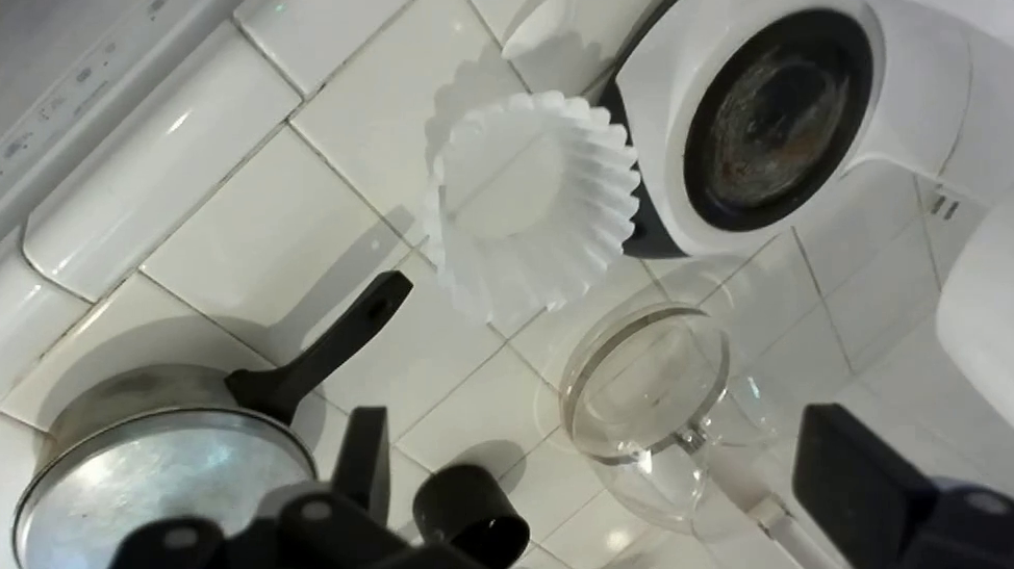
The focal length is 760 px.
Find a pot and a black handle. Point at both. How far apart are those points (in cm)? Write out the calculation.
Pot: at (178, 444), depth ≈ 38.6 cm
Black handle: at (270, 392), depth ≈ 41.7 cm
Gap across the image ≈ 4.6 cm
Depth gap = 41.7 - 38.6 = 3.1 cm
Distance = √(gap across the image² + depth gap²) = √(4.6² + 3.1²) = 5.5 cm
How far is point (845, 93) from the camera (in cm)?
46.4
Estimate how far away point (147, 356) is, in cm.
42.9
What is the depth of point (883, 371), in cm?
78.2
